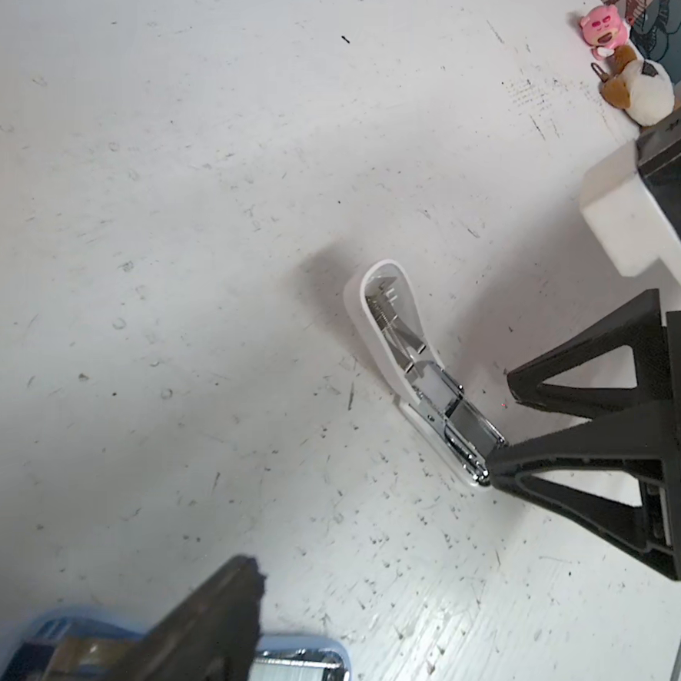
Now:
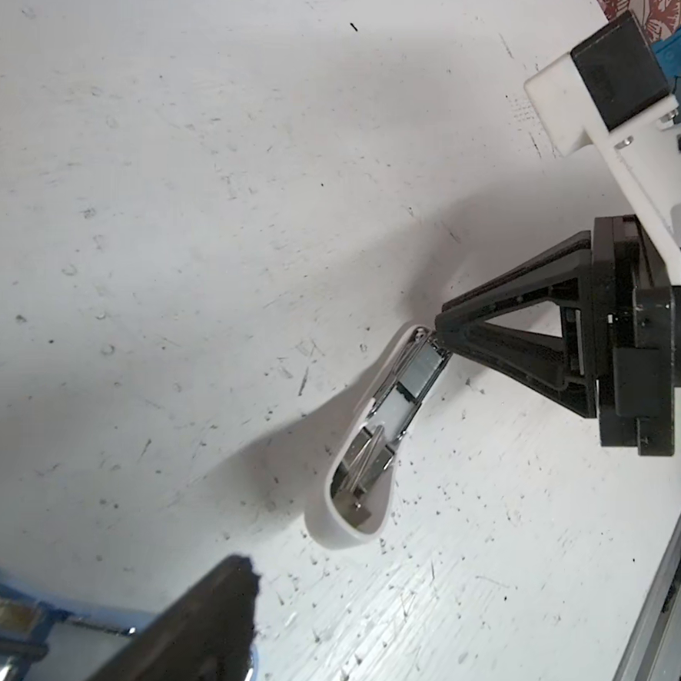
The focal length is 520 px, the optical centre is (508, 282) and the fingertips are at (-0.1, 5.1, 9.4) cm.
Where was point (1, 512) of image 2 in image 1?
[97, 559]
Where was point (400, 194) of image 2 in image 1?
[414, 198]
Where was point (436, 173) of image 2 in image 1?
[446, 171]
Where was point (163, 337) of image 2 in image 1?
[215, 374]
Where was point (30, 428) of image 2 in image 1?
[109, 478]
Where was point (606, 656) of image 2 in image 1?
[673, 615]
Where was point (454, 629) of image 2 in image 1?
[526, 609]
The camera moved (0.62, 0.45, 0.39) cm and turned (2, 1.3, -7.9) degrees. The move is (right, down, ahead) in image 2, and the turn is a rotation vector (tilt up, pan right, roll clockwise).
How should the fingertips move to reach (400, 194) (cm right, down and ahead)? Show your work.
Same point in image 1: (414, 198)
Lens distortion: small, but non-square pixels can throw off triangulation
Depth by eye ≈ 28.9 cm
Right of the camera ≈ -6.0 cm
Down from the camera ≈ -4.6 cm
From the fingertips = (right, down, depth) - fingertips = (-6.0, -4.6, 28.9) - (-0.1, 5.1, 9.4) = (-5.9, -9.7, 19.5) cm
Between the fingers? no
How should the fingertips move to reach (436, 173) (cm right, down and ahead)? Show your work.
Same point in image 1: (446, 171)
Lens distortion: small, but non-square pixels can throw off triangulation
Depth by eye ≈ 31.3 cm
Right of the camera ≈ -4.3 cm
Down from the camera ≈ -6.1 cm
From the fingertips = (right, down, depth) - fingertips = (-4.3, -6.1, 31.3) - (-0.1, 5.1, 9.4) = (-4.2, -11.2, 21.9) cm
Between the fingers? no
